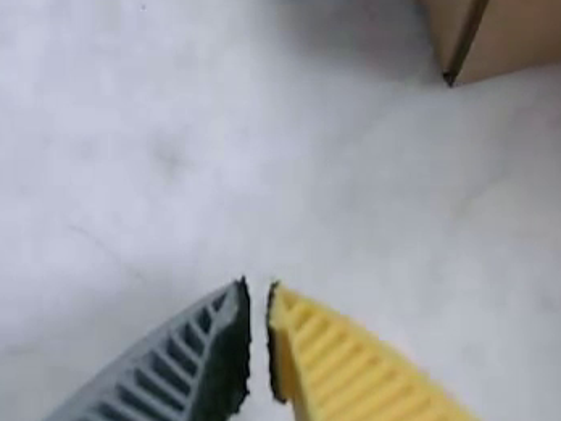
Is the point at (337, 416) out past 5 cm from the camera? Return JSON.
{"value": true}
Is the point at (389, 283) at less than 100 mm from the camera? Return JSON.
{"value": false}
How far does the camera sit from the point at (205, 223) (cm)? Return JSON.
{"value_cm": 17.4}
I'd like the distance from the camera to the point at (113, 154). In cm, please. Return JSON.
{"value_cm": 18.0}
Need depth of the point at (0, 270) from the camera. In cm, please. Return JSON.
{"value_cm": 17.8}
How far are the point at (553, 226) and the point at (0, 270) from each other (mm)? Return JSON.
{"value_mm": 130}
